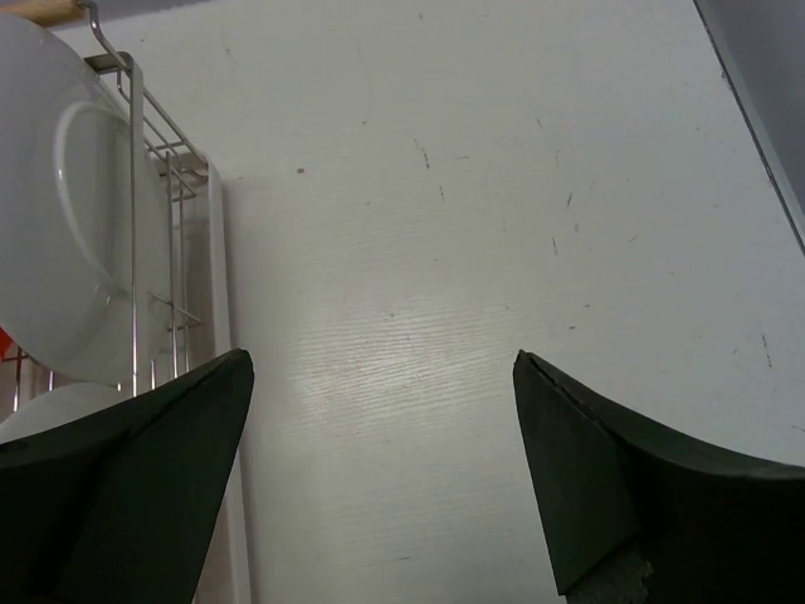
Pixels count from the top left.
how much further does the gripper need to advance to be level with the dish rack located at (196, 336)
Measure in metres. Round it. Digits only.
0.15
Tell me how far the end effector's fingertips are from the white plate located at (66, 208). Measure in metres. Round it. Digits only.
0.18
By how much, and which way, is the dish rack off to the side of the gripper, in metres? Round it.
left 0.16
